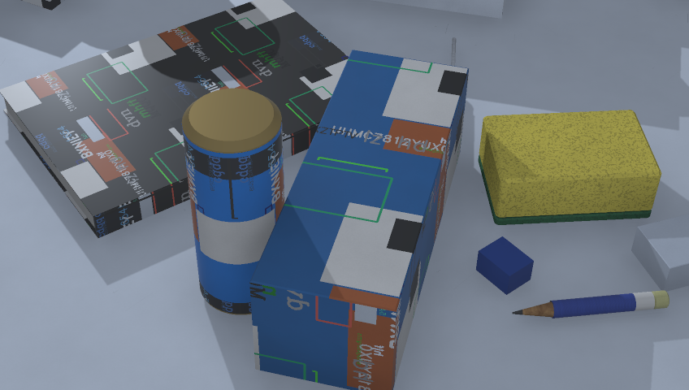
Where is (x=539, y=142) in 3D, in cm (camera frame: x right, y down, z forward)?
(12.6, -3.4, 72.2)

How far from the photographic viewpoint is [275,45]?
0.835 metres

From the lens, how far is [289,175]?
75.6 centimetres

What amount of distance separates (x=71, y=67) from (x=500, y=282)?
0.356 meters

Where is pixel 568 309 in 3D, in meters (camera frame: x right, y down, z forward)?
(0.132, 0.068, 0.657)

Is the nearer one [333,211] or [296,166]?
[333,211]

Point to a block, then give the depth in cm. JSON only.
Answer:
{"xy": [504, 265], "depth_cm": 67.2}

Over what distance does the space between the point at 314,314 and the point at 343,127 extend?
13.9 centimetres

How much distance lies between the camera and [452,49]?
85.5 cm

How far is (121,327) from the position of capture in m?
0.654

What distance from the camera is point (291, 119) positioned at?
2.526ft

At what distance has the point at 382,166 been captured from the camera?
25.64 inches

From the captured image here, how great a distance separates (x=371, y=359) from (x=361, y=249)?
0.060 m

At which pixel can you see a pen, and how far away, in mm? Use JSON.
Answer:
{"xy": [599, 305], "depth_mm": 659}

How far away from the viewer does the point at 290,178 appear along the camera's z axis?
0.753m

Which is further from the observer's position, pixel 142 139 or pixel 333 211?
pixel 142 139

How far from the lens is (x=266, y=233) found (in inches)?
24.41

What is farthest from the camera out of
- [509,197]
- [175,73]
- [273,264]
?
[175,73]

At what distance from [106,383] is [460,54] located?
0.390 metres
